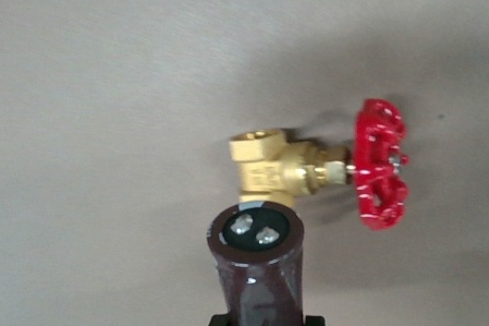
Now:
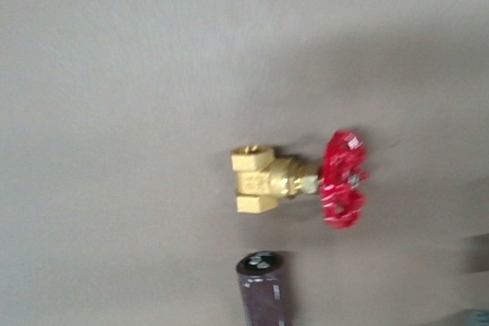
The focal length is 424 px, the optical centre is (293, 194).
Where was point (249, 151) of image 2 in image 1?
[254, 136]
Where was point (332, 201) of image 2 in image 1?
[368, 191]
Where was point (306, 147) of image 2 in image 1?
[327, 128]
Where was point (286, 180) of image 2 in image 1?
[305, 169]
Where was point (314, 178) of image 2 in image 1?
[340, 164]
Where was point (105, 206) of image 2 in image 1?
[81, 220]
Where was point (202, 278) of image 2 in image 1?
[206, 302]
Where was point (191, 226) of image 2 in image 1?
[188, 238]
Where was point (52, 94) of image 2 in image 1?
[6, 83]
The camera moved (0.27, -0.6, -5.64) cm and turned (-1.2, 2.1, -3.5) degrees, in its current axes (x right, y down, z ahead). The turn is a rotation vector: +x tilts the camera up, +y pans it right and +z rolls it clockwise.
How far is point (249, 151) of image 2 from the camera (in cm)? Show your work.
Same point in image 1: (254, 136)
Lens distortion: small
With the camera's turn undone = (254, 136) rotated by (1.2, -2.1, 3.5) degrees = (242, 124)
Disparity in y = 124 - 151 = -27 px
Pixels from centre = 124 - 194 = -70 px
Depth = (focal length * move down - pixels from centre * move ahead) / disparity = (424 * (-0.6) - (-70) * (-5.64)) / (-27) = (-254.4 - 394.8) / (-27) = -649.2 / (-27) = 24.0 cm
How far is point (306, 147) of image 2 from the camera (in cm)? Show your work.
Same point in image 1: (327, 128)
Lens distortion: small
With the camera's turn undone = (327, 128) rotated by (1.2, -2.1, 3.5) degrees = (316, 121)
Disparity in y = 121 - 147 = -26 px
Pixels from centre = 121 - 194 = -73 px
Depth = (focal length * move down - pixels from centre * move ahead) / disparity = (424 * (-0.6) - (-73) * (-5.64)) / (-26) = (-254.4 - 411.72) / (-26) = -666.12 / (-26) = 25.6 cm
